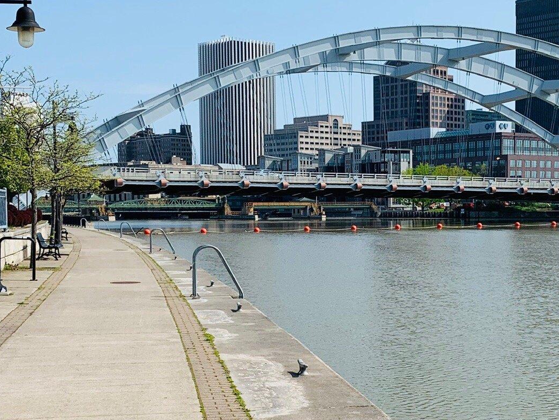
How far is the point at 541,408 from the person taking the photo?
10681mm

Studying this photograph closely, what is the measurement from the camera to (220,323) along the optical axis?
1528 centimetres

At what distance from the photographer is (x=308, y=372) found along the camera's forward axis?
10.6 metres

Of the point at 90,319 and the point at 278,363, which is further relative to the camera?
the point at 90,319

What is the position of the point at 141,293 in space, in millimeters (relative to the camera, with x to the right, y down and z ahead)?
(-3049, 1876, 20405)

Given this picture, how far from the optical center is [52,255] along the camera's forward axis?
114 ft

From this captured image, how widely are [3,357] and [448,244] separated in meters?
47.2

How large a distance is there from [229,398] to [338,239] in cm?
5799

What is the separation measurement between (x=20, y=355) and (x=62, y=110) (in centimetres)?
2722

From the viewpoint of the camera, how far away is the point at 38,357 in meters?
11.6

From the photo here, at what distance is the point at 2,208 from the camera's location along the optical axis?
104ft

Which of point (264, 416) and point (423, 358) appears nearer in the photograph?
point (264, 416)

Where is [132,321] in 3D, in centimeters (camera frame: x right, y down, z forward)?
(-244, 186, 1532)

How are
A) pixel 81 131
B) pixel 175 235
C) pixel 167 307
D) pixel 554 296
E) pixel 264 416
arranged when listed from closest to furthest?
1. pixel 264 416
2. pixel 167 307
3. pixel 554 296
4. pixel 81 131
5. pixel 175 235

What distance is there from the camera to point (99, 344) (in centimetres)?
1266

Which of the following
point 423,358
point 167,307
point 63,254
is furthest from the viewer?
point 63,254

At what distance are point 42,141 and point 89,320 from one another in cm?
2674

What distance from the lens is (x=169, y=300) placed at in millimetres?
18868

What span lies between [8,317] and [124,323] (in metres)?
2.06

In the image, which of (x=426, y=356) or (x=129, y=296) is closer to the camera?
(x=426, y=356)

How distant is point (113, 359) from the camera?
450 inches

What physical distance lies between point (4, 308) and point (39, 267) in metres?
12.2

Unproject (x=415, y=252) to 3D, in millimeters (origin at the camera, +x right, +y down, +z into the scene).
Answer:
(7155, 2246, 46986)
